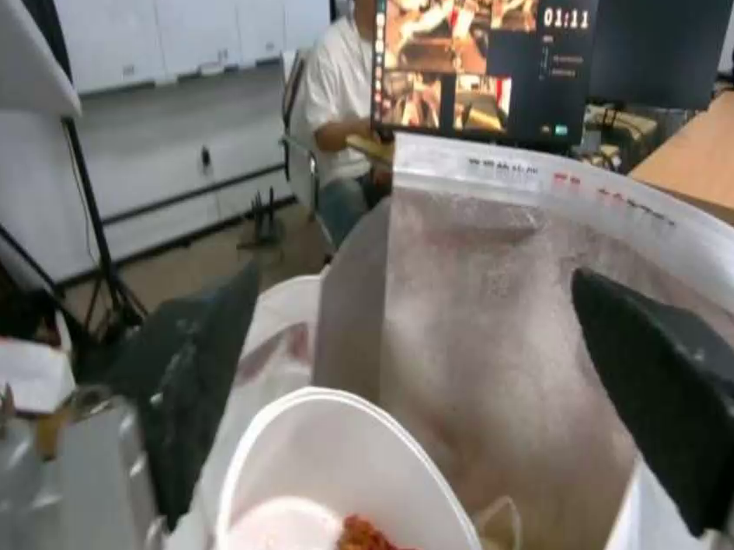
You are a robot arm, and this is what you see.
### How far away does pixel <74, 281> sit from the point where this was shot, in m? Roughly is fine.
2.5

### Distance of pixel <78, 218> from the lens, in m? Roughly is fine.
2.4

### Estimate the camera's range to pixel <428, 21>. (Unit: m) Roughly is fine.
1.2

